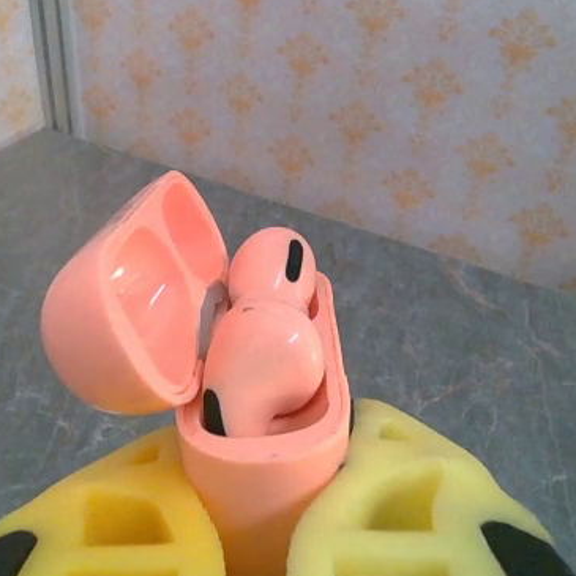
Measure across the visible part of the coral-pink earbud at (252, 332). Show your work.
True span ≈ 1.3 cm
Opposite edges: (213, 332), (316, 332)
Span in pixels = 316 - 213 = 103 px
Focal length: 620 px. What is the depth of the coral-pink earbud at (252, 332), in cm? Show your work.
Distance from the camera = focal length * true span / span in pixels = 620 * 1.3 / 103 = 7.8 cm
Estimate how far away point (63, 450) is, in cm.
42.8
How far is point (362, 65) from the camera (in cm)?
65.0
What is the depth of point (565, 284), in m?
0.67
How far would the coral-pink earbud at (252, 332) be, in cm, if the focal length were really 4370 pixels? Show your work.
Distance from the camera = focal length * true span / span in pixels = 4370 * 1.3 / 103 = 55.2 cm
